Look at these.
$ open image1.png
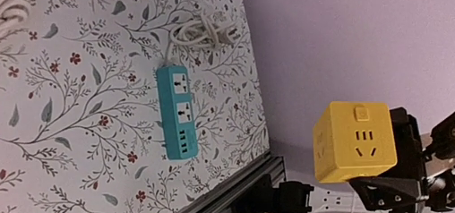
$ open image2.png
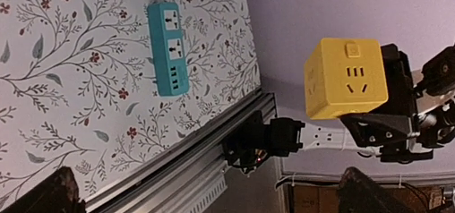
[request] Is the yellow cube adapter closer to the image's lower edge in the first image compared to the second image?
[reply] yes
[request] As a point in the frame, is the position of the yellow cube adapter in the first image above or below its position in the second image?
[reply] below
